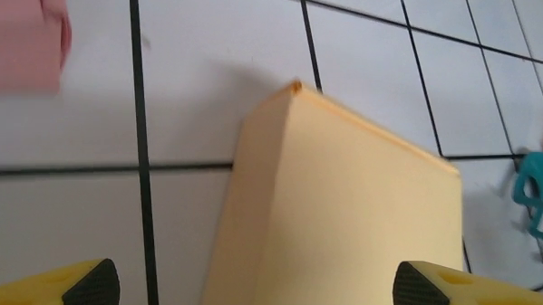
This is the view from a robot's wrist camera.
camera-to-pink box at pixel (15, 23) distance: 93 mm
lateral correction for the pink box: left
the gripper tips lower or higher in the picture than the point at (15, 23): lower
